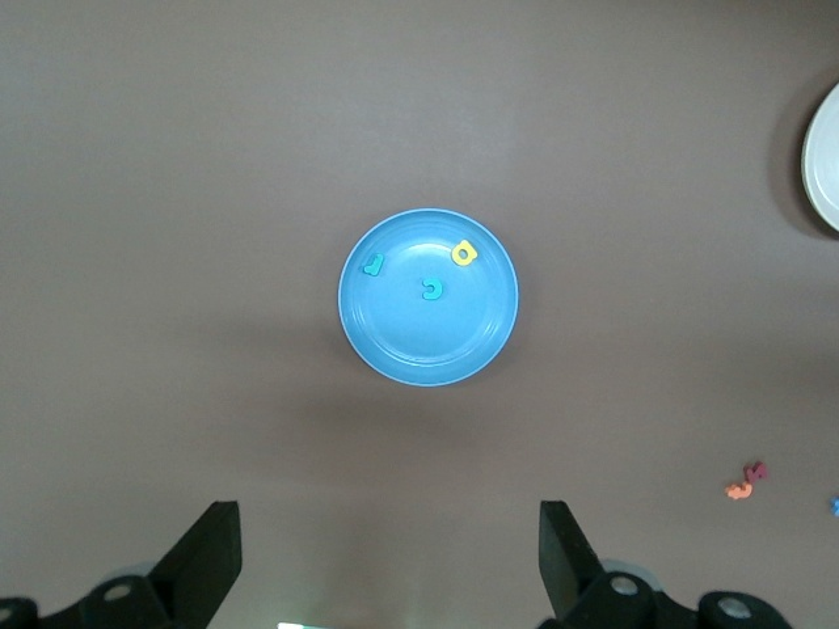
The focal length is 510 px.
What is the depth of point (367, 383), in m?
0.598
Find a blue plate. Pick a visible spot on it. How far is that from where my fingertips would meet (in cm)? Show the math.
Where the fingertips would meet: pixel (391, 512), depth: about 16.4 cm
Blue plate: pixel (429, 287), depth: about 57.5 cm
Forward = object depth - fingertip depth = 57.5 - 16.4 = 41.1 cm
Right of the fingertips: about 1.7 cm
Down from the fingertips: about -9.9 cm
Distance = sqrt(forward^2 + right^2 + down^2) = sqrt(41.1^2 + 1.7^2 + (-9.9)^2) = 42.3 cm
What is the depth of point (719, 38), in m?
0.541
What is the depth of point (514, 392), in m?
0.609
